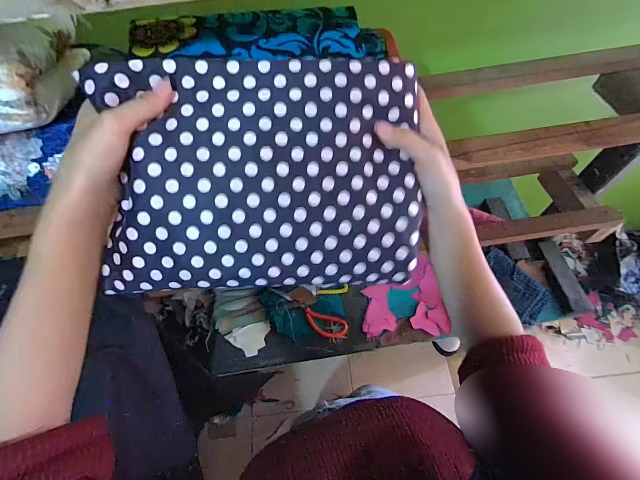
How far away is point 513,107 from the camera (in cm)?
69.3

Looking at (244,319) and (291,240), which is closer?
(291,240)

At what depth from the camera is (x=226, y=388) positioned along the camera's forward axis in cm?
119.3

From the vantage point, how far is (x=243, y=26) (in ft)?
1.172

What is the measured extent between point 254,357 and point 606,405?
3.919ft

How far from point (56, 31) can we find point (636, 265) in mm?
1793

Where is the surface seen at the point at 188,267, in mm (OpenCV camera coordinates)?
(-109, 23, 264)

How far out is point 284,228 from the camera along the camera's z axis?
26.1 centimetres

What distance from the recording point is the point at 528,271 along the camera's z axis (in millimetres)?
841

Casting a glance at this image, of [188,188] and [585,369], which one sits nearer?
[188,188]

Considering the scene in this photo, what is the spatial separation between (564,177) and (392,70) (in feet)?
2.085

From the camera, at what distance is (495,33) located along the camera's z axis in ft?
2.095

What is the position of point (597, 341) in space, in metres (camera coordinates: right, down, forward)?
(1.084, 0.399, 1.245)

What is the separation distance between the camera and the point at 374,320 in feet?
2.560

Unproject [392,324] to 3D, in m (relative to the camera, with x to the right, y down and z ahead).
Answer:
(0.177, 0.206, 0.779)

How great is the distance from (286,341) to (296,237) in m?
0.554

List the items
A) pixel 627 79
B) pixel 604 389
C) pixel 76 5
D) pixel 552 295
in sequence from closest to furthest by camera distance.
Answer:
pixel 76 5 < pixel 627 79 < pixel 552 295 < pixel 604 389

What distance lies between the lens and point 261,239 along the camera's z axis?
0.856 feet

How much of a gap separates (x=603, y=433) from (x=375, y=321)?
999 mm

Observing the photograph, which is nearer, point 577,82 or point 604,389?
point 577,82

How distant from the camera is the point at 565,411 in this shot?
1.157 metres

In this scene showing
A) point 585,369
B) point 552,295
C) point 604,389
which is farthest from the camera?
point 585,369

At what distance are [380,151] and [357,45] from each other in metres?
0.168
